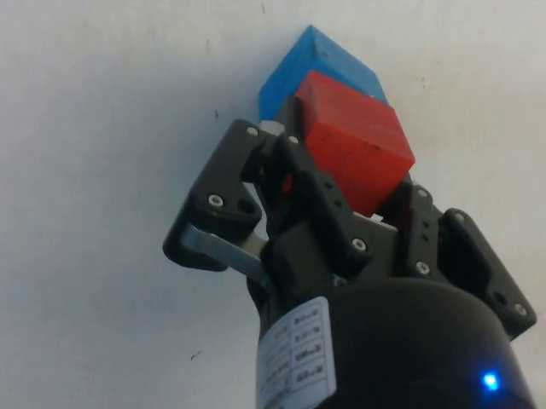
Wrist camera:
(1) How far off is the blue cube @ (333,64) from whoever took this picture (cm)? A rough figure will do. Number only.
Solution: 26
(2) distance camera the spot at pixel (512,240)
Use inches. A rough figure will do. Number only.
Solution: 16
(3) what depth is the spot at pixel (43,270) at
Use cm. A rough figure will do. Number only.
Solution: 40
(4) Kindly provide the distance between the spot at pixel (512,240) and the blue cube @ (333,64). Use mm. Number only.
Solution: 221
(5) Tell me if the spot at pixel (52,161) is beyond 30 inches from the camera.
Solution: Nope
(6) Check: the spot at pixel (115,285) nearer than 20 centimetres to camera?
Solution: Nope
